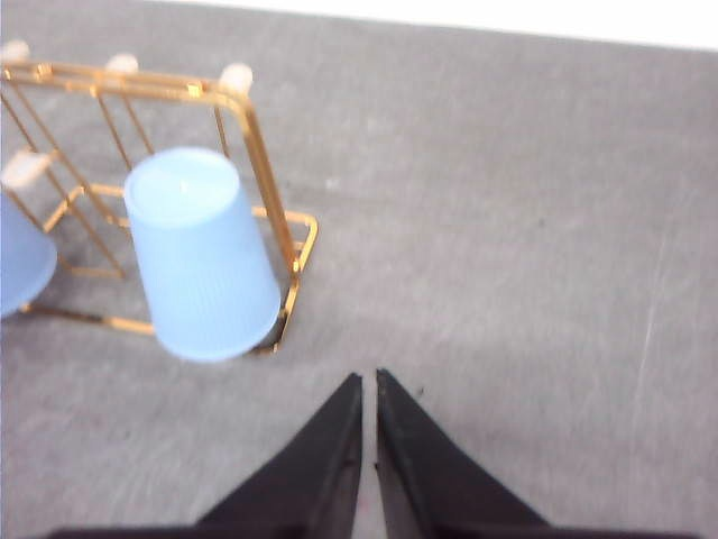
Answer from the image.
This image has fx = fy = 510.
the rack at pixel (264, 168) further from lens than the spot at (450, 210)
no
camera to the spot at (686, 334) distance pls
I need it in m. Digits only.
0.362
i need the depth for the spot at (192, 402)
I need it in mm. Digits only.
346
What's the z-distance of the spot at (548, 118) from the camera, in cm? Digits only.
50.4
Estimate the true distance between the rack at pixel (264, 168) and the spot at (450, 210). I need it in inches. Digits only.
7.7
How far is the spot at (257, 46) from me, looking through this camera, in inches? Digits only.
23.6
